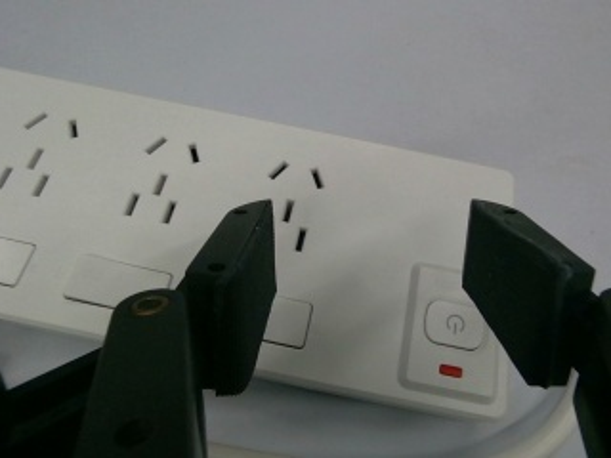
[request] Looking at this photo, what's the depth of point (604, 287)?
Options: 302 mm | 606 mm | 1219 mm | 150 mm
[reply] 150 mm
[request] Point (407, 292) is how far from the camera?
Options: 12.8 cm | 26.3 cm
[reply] 12.8 cm
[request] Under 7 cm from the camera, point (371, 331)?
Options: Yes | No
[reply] No
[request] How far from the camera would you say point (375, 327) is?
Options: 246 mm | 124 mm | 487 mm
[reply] 124 mm
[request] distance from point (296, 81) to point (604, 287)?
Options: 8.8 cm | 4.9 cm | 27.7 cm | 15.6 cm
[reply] 15.6 cm
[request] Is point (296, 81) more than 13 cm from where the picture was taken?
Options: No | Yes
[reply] Yes
